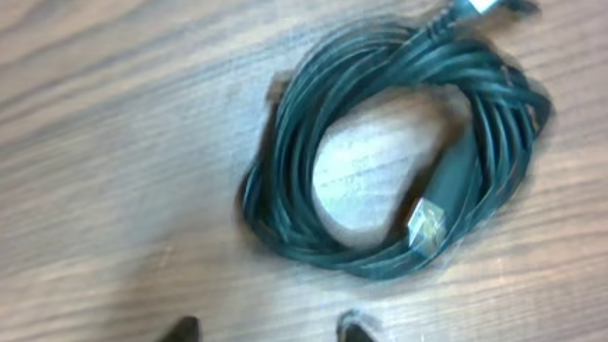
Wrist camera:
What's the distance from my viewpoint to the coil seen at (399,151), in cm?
~20.6 cm.

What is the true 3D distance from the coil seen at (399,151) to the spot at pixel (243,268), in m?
~0.086 m.

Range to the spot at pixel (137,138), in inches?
~7.6 in.

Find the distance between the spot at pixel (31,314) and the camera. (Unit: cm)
~18.0 cm.

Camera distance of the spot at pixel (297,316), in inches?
~7.6 in.

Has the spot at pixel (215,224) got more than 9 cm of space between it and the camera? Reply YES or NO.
YES.

